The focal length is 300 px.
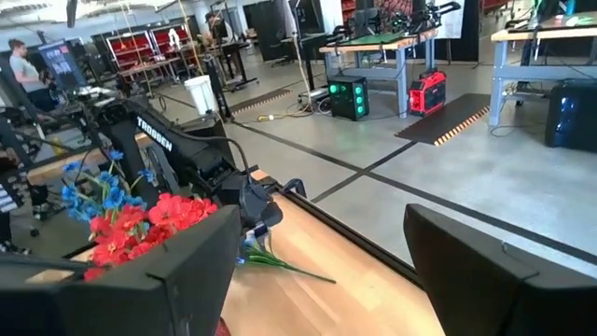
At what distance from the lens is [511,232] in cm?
164.8

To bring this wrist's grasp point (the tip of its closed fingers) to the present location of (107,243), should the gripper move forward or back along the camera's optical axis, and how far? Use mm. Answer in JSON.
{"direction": "forward", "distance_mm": 232}

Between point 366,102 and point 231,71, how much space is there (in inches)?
135.61

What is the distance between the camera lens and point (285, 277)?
648 millimetres

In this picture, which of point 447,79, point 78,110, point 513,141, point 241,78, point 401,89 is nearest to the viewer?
point 78,110

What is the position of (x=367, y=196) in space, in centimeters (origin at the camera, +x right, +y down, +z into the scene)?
(51.1, 22.5, 221.7)

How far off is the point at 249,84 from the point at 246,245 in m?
5.766

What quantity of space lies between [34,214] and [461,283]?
12.121 ft

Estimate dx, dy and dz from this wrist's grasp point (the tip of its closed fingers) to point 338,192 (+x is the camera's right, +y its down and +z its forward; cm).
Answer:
(30.3, 18.9, 222.2)

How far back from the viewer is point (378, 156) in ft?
8.848

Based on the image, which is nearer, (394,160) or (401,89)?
(394,160)

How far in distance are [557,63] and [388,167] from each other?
1.510 metres

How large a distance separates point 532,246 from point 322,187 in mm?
1381

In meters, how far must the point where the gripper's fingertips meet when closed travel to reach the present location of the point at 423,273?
0.036

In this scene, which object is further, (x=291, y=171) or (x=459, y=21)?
(x=459, y=21)

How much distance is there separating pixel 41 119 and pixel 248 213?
8.714 feet

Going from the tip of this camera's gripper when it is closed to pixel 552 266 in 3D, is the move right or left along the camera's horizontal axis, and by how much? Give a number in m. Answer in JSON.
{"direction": "right", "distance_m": 0.043}

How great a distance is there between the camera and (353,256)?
2.165 feet

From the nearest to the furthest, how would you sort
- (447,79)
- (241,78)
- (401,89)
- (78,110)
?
1. (78,110)
2. (401,89)
3. (447,79)
4. (241,78)

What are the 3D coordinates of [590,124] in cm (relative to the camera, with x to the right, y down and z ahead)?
(200.7, -27.9, 205.0)

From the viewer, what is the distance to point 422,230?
95 millimetres

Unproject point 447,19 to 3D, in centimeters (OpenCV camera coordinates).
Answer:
(211.5, -206.4, 422.7)

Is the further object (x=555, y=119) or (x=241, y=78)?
(x=241, y=78)

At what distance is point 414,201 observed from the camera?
2.052m

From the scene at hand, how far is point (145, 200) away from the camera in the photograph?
2.389ft

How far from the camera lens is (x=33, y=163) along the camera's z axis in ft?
5.622

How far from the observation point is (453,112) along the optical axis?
3.186 m
